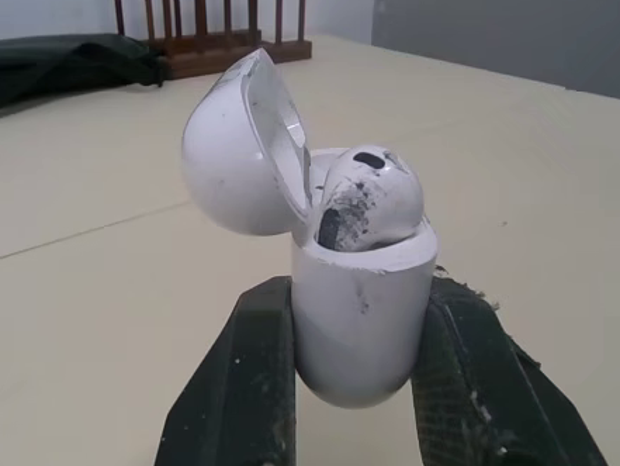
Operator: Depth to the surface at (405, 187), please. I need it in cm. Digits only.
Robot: 7.4
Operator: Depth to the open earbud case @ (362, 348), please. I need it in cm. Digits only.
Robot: 7.6
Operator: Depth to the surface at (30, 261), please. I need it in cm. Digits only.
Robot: 26.0
